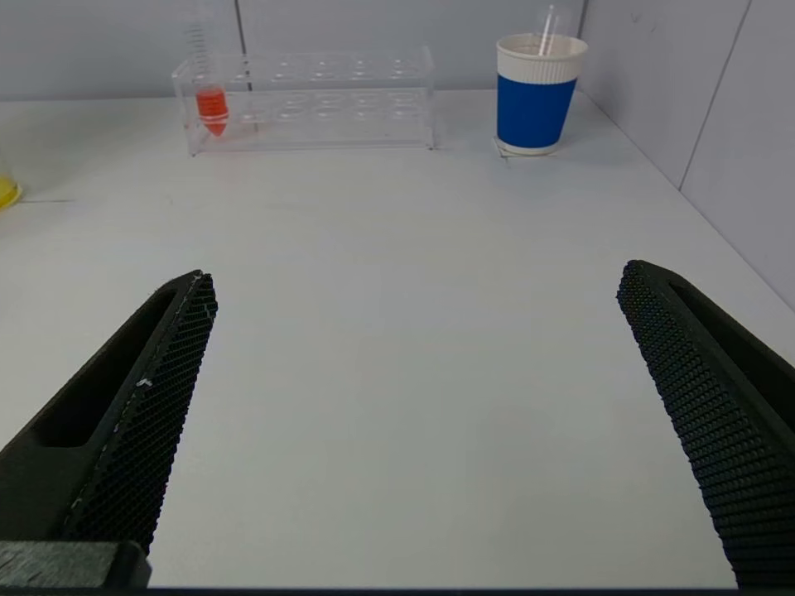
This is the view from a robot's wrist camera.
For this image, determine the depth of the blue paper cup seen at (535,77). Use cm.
45.0 cm from the camera.
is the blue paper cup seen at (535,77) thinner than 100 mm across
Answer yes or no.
Yes.
